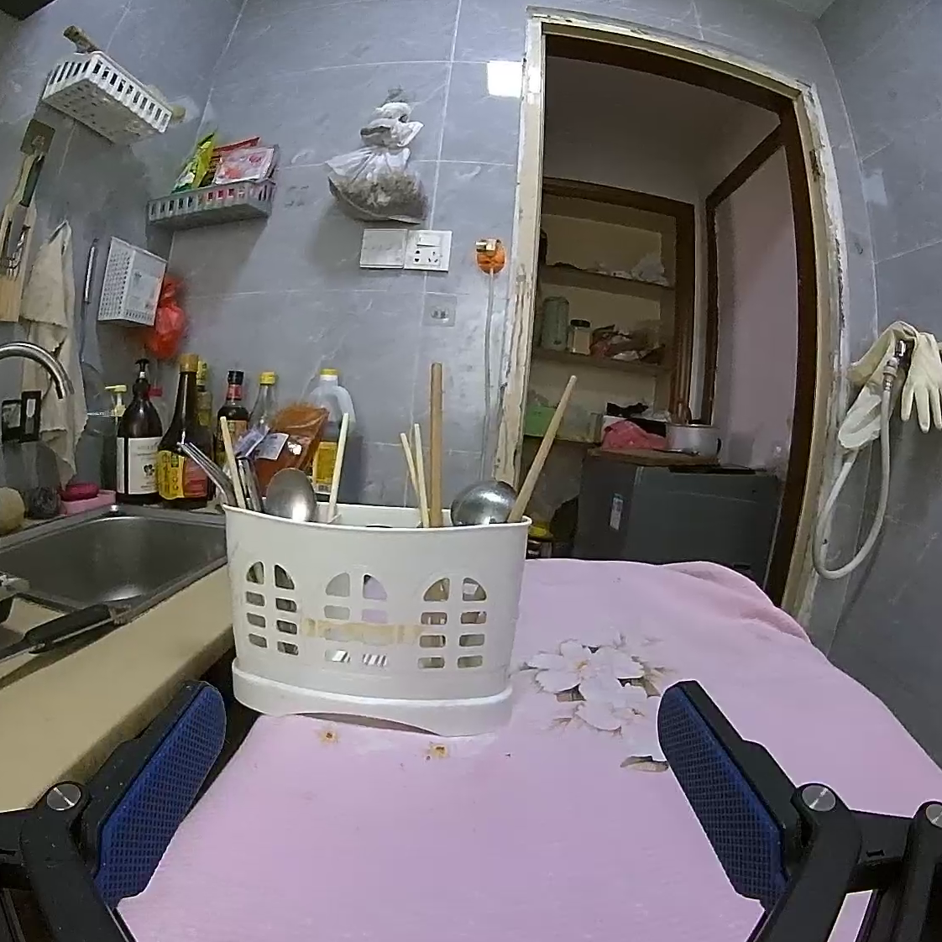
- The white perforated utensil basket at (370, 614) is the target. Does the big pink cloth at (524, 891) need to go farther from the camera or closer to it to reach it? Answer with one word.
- Farther
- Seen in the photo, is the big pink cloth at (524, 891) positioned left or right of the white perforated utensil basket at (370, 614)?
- Right
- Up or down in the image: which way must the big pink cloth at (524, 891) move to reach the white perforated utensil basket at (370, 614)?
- Up
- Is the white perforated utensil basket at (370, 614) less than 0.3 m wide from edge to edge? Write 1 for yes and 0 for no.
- 1
